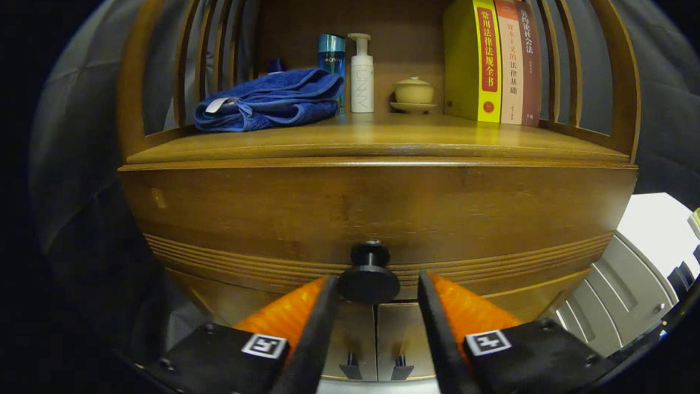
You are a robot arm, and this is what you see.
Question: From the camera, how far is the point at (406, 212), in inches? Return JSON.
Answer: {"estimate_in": 6.6}

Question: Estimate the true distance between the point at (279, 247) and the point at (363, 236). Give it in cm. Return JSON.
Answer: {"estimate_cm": 7.1}

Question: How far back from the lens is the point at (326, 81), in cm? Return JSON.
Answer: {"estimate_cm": 31.6}

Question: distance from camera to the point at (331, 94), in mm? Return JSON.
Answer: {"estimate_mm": 333}

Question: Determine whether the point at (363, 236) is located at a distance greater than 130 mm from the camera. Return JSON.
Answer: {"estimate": true}

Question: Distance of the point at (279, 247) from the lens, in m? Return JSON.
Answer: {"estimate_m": 0.193}

